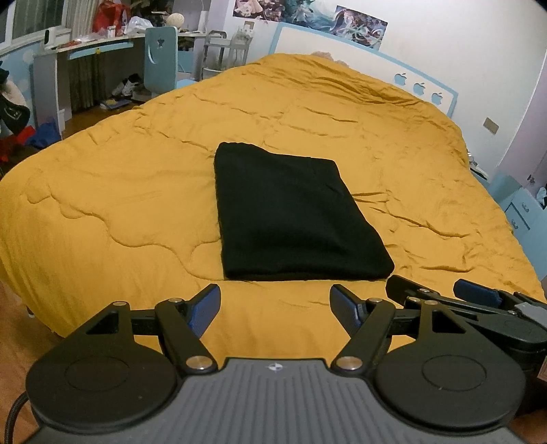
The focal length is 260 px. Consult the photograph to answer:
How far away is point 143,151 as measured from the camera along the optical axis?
1.619 ft

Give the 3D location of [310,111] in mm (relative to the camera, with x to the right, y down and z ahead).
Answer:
(157, -538, 1083)

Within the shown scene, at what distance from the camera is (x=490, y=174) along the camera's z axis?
187.2 cm

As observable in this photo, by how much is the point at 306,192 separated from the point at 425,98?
2100mm

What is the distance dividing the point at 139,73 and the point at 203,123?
226.4cm

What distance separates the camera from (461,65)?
1.44 m

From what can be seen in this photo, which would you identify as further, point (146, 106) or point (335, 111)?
point (335, 111)

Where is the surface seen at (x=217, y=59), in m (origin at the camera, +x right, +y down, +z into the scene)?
(-0.468, -1.356, 1.692)

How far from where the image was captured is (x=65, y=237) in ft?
0.87

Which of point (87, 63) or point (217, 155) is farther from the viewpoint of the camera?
point (87, 63)

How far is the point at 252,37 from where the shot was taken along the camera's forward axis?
1.84m

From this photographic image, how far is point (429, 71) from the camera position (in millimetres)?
1609

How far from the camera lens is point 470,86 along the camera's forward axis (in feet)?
4.98

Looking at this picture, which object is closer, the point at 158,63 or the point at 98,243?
the point at 98,243

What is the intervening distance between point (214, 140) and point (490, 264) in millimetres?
829

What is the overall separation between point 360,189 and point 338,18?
6.438ft

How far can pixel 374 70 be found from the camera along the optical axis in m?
1.77

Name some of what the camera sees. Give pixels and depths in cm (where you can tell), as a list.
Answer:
- black garment (291, 212): 42.2 cm
- blue nightstand (523, 208)
- yellow quilt (120, 191): 37.0 cm
